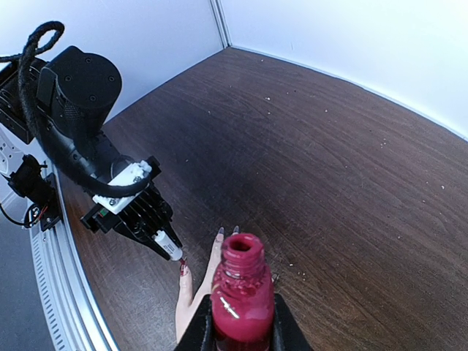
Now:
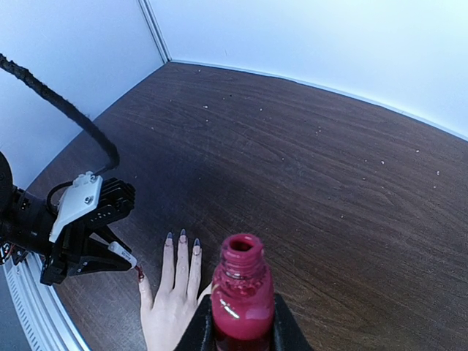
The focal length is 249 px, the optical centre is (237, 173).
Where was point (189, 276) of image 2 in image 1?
hidden
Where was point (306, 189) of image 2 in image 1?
[367, 202]
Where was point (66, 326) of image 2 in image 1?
[89, 305]
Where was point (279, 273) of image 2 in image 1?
[329, 286]
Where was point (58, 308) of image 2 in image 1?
[83, 285]
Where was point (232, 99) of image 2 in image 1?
[296, 95]
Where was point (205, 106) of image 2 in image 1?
[268, 98]
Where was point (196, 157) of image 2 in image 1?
[255, 150]
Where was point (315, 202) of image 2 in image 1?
[374, 217]
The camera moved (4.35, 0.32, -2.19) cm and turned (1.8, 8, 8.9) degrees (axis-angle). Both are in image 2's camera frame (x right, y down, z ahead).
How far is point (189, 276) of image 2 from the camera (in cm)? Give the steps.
Match in image 1: hidden, so can't triangulate
Estimated depth ≈ 31.0 cm
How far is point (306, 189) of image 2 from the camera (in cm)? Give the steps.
Match in image 1: (367, 202)
Lens distortion: too large to triangulate
Estimated depth ≈ 38.8 cm
